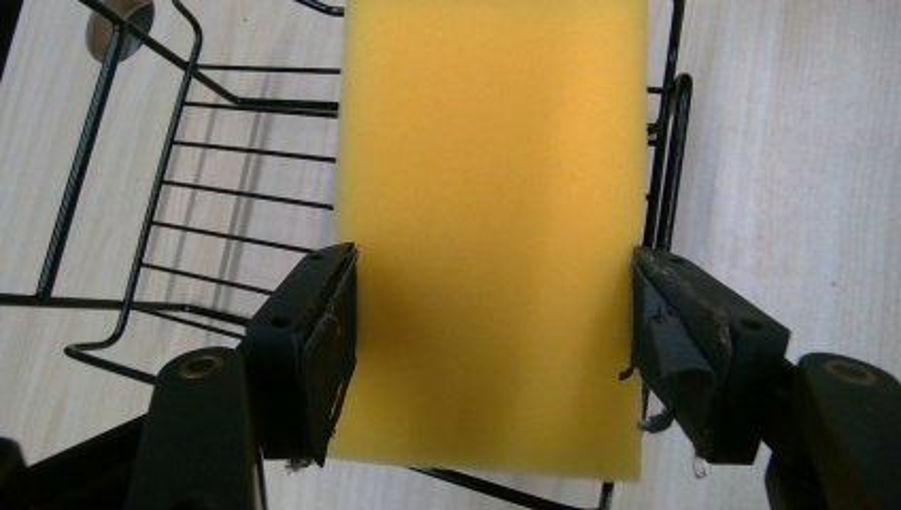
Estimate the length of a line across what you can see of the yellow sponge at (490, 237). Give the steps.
Actual span ≈ 6.4 cm
Endpoints: (337, 235), (639, 240)
Span in the image = √((639 − 337)² + (240 − 235)²) = 302 px
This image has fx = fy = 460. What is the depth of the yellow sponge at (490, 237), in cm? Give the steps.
Distance = focal length × actual span / span in the image = 460 × 6.4 / 302 = 9.7 cm
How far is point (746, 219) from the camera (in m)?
0.164
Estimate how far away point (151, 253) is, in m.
0.232
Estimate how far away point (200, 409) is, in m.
0.057
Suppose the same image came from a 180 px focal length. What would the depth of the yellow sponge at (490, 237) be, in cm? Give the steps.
Distance = focal length × actual span / span in the image = 180 × 6.4 / 302 = 3.8 cm
